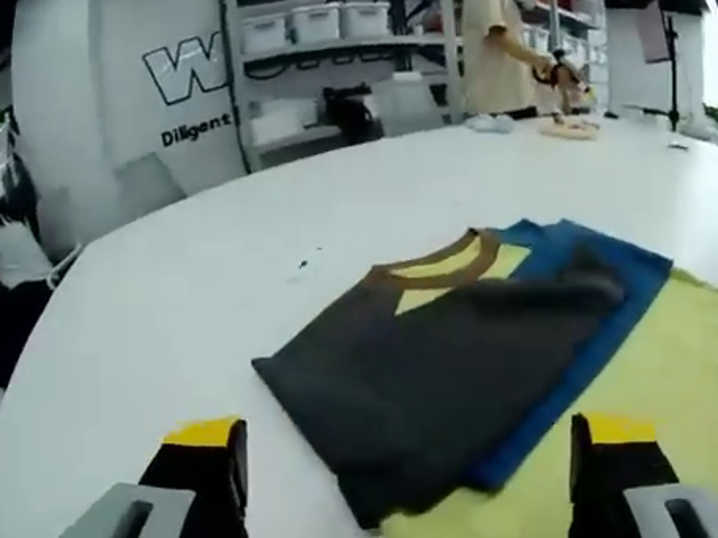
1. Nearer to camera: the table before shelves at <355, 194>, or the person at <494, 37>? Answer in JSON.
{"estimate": "table before shelves"}
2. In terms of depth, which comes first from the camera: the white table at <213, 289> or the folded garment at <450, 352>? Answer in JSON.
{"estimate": "folded garment"}
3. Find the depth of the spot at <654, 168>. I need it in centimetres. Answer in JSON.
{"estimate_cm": 50.9}
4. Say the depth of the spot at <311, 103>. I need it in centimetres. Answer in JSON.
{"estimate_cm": 208.1}
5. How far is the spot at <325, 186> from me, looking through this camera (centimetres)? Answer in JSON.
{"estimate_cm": 60.1}
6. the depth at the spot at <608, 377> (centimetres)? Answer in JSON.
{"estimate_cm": 15.8}
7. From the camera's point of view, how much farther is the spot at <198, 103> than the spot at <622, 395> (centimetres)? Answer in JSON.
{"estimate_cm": 182.7}
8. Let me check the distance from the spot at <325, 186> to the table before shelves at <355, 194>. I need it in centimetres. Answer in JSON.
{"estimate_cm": 9.1}
